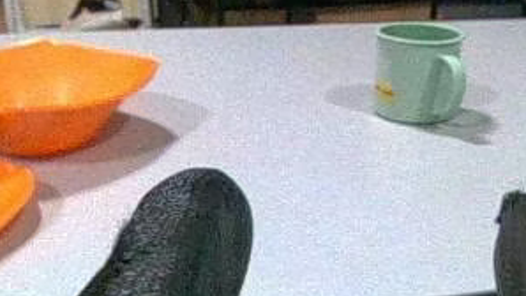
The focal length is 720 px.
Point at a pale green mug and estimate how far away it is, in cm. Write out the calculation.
Position in the image: (420, 69)
Endpoints: (376, 74), (465, 74)
Apparent size = 465 - 376 = 89 px
Physical size ≈ 7.9 cm
Depth = focal length × physical size / apparent size = 720 × 7.9 / 89 = 63.9 cm
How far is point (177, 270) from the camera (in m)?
0.070
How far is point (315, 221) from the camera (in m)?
0.464
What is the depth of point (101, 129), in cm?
56.1
